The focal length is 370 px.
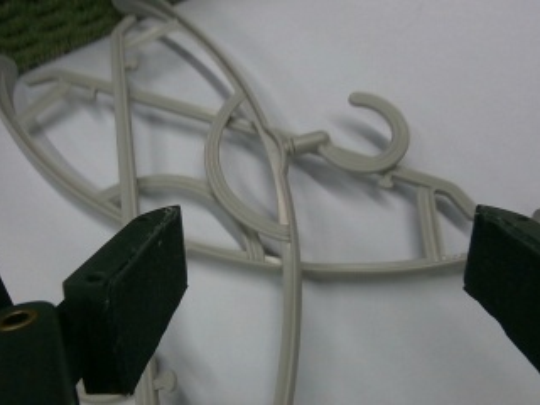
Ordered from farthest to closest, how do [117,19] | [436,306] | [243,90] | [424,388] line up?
[117,19]
[243,90]
[436,306]
[424,388]

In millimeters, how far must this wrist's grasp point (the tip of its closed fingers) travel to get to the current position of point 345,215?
126

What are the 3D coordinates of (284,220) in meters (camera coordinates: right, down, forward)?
(0.009, 0.010, 0.214)

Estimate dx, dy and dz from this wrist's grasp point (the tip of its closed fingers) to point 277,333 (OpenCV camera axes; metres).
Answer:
(-0.012, 0.065, 0.089)

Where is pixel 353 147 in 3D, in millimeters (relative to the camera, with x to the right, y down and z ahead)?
(60, -39, 261)

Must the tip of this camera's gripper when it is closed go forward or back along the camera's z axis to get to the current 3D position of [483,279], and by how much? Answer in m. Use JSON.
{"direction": "back", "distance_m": 0.023}

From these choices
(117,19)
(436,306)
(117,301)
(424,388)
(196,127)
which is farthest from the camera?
(117,19)

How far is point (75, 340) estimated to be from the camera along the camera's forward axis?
6.8 centimetres

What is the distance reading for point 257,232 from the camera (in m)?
0.216

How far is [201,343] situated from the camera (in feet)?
0.660

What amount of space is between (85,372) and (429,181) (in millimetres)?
209

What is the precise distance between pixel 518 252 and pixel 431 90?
24.1 centimetres

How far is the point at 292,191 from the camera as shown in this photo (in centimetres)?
24.7

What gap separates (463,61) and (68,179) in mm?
319

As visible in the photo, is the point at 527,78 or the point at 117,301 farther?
the point at 527,78

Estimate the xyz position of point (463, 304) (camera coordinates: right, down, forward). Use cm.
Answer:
(10.8, 5.7, 19.8)

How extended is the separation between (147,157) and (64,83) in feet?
0.330

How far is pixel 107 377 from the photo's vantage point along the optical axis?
0.230 feet

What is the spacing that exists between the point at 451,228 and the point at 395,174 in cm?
4.8

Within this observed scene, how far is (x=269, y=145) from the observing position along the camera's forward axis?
0.780ft

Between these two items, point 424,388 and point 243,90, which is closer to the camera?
point 424,388

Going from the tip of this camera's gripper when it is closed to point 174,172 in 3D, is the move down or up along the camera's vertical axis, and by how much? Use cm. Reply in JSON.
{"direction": "up", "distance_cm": 2.7}

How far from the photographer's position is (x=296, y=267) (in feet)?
0.683

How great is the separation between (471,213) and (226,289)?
0.507 ft

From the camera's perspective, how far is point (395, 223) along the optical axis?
22.7 cm

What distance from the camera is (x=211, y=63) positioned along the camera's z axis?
0.320 metres

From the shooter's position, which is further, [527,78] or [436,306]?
[527,78]
